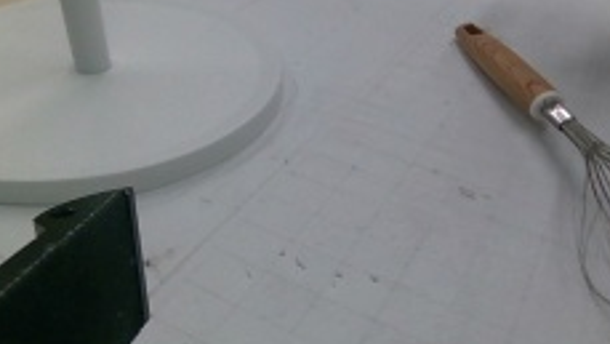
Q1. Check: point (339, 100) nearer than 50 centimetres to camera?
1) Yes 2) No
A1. 1

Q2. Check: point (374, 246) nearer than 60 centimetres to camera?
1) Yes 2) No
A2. 1

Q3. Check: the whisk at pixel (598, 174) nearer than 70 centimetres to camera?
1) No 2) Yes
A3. 2

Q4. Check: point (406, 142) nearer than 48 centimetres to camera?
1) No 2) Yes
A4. 2

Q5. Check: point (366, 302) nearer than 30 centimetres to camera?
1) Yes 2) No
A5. 1

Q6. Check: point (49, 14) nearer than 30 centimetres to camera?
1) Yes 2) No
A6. 2

